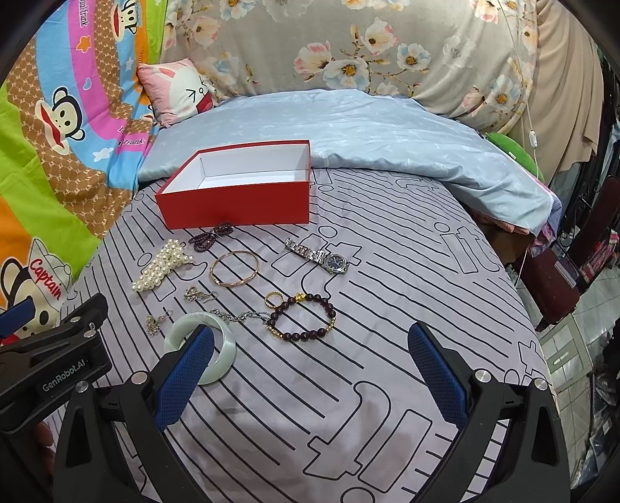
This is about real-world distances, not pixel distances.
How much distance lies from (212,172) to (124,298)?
0.318m

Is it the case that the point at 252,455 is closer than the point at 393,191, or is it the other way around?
the point at 252,455

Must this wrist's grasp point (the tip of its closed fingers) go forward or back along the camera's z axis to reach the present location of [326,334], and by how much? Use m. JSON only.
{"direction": "forward", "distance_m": 0.089}

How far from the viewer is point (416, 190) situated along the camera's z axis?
40.4cm

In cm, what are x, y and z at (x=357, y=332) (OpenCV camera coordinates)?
(4.4, 6.8, 21.8)

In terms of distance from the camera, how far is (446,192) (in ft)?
1.363

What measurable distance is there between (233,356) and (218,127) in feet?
2.276

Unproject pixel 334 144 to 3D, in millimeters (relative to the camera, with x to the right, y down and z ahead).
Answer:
(50, -252, 476)

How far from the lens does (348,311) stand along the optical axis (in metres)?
0.235

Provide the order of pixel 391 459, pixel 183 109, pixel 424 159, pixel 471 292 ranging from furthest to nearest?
1. pixel 183 109
2. pixel 424 159
3. pixel 471 292
4. pixel 391 459

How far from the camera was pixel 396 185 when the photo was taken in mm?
411

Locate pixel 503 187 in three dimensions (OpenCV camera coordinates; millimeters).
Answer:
(473, -180, 429)

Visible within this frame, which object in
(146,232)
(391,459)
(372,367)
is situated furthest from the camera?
(146,232)

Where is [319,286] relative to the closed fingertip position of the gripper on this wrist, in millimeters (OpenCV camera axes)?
(8, -9, 129)

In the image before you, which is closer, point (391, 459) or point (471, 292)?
point (391, 459)

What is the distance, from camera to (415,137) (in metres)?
0.574

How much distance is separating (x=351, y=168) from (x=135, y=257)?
42.3 centimetres

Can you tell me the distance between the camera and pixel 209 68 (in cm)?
82.3

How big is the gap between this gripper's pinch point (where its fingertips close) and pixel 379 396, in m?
0.106

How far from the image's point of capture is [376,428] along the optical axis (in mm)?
154

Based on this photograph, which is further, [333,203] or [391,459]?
[333,203]

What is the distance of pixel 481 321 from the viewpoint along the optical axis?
0.214 m

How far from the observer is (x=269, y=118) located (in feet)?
2.176

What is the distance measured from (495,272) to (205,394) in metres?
0.372

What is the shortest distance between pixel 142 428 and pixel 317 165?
0.476 metres

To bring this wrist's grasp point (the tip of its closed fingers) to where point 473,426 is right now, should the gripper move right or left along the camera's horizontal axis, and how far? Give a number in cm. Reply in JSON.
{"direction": "right", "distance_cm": 4.3}

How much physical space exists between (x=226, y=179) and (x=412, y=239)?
14.27 inches
